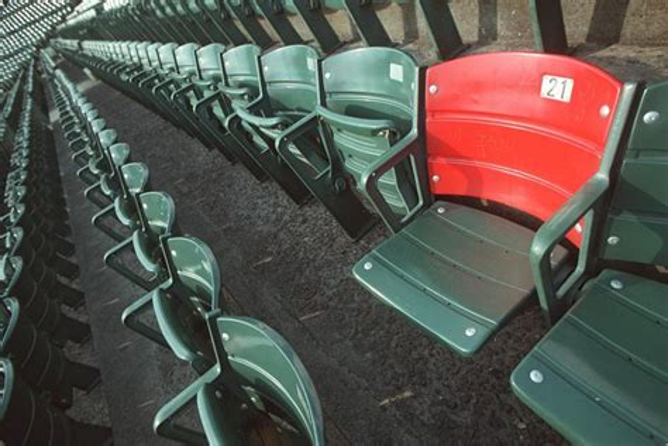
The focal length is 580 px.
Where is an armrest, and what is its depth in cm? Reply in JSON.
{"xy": [557, 236], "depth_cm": 103.2}
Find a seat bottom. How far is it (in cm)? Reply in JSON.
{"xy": [455, 273], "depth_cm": 132.1}
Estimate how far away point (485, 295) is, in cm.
125.3
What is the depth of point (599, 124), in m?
1.108
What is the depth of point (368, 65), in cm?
160.0
